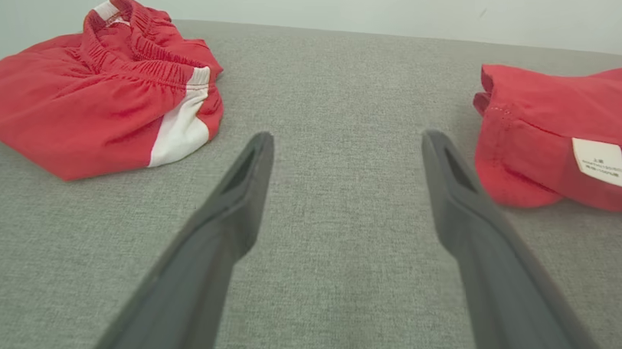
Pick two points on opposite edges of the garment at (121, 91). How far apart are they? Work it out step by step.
Physical span ≈ 15.9 cm
Edges: (17, 151), (205, 44)
Span in the image = √((205 − 17)² + (151 − 44)²) = 216 px
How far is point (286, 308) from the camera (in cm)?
18.1
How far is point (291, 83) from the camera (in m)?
0.33
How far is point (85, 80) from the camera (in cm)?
24.8
